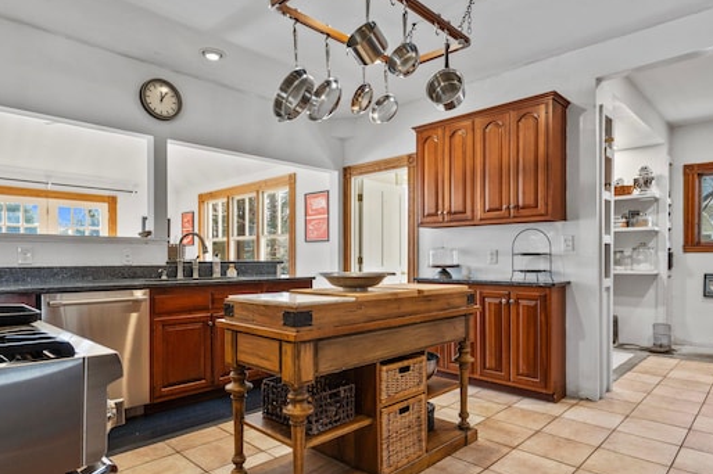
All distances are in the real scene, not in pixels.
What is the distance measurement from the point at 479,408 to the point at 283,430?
1803 mm

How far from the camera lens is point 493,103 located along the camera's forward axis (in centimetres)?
406

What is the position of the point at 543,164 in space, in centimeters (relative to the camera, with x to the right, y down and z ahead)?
(139, -54, 351)

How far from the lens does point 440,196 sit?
4098mm

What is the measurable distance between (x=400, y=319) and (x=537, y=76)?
268 cm

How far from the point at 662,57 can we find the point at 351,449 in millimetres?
3218

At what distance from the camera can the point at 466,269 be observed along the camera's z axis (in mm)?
4244

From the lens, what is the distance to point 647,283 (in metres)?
5.55

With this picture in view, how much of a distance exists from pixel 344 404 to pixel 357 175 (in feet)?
11.4

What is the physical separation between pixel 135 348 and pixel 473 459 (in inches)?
86.6

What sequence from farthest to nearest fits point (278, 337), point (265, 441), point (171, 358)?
1. point (171, 358)
2. point (265, 441)
3. point (278, 337)

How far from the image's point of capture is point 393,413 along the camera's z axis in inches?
85.0

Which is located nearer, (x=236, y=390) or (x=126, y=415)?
(x=236, y=390)

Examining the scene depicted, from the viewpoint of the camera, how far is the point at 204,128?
4.09m

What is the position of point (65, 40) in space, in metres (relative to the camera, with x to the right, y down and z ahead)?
(-2.05, -1.38, 3.33)

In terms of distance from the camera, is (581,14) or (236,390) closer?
(236,390)

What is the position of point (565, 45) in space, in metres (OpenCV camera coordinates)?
(1.54, -1.42, 3.51)

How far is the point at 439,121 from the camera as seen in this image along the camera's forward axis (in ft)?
13.6

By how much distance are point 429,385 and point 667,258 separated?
14.4ft

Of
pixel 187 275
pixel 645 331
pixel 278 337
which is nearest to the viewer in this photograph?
pixel 278 337

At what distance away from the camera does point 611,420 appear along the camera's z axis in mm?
3025

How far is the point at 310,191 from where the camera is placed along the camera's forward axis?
5904 mm
